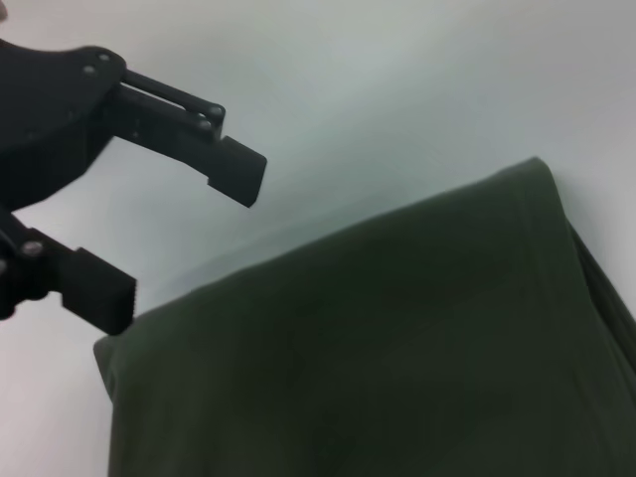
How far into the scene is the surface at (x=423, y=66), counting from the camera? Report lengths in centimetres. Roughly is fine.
~33 centimetres
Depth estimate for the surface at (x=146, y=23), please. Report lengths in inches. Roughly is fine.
~16 inches
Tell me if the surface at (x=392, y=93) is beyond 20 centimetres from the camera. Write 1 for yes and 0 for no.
1
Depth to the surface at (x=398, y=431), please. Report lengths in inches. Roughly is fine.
~10 inches
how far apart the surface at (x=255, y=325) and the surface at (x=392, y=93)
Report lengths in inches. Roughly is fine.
~6 inches
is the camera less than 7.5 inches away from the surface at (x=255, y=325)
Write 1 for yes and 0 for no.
0
